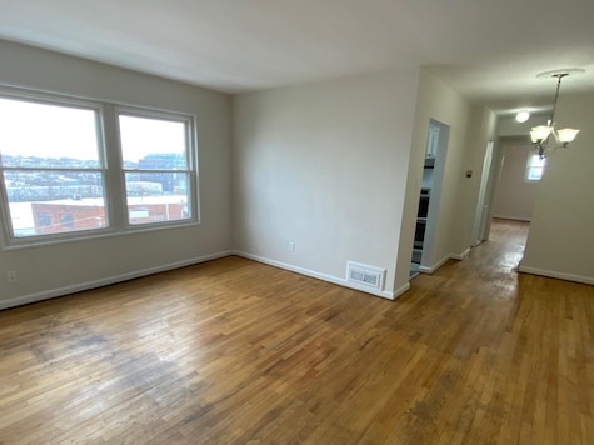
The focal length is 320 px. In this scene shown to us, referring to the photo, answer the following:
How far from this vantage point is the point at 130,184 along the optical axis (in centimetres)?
408

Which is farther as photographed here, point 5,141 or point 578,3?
point 5,141

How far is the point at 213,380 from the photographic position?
2.19 m

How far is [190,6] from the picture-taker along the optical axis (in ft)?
7.61

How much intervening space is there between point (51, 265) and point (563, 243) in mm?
6767

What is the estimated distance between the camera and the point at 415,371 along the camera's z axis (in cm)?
245

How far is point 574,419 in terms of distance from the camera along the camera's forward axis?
2.05 meters

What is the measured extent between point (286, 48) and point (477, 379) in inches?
125

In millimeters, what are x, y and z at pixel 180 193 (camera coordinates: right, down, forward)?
(-1736, -412, 4739)

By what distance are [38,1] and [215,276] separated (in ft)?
10.4

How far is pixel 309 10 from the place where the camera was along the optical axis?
92.6 inches

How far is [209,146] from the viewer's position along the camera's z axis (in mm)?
4958

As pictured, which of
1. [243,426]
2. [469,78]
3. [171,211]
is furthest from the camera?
[171,211]

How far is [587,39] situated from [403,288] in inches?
108

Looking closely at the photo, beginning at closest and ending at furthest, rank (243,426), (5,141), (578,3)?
(243,426) < (578,3) < (5,141)

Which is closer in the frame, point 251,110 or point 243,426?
point 243,426

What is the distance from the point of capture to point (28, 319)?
2.90m

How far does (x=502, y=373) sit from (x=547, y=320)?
1451 mm

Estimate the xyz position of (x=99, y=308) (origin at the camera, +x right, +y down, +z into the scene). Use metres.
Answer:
(-2.10, 0.91, 3.23)

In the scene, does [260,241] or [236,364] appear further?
[260,241]

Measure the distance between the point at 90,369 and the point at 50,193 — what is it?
213 cm

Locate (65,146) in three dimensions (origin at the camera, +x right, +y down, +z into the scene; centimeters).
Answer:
(-252, -81, 346)

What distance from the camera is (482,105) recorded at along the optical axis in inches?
210
